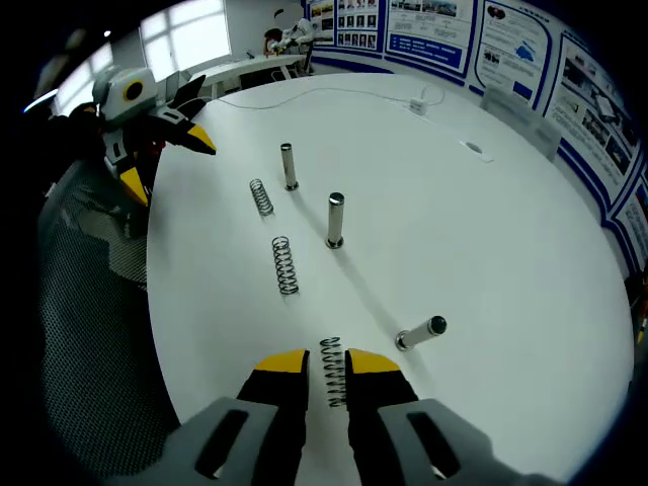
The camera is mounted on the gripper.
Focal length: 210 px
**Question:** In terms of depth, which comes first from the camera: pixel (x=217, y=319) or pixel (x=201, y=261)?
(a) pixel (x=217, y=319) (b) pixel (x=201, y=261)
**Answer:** (a) pixel (x=217, y=319)

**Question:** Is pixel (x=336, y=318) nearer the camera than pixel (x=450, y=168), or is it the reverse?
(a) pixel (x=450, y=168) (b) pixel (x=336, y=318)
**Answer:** (b) pixel (x=336, y=318)

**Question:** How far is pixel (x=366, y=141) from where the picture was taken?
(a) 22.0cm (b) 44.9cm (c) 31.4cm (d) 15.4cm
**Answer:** (c) 31.4cm

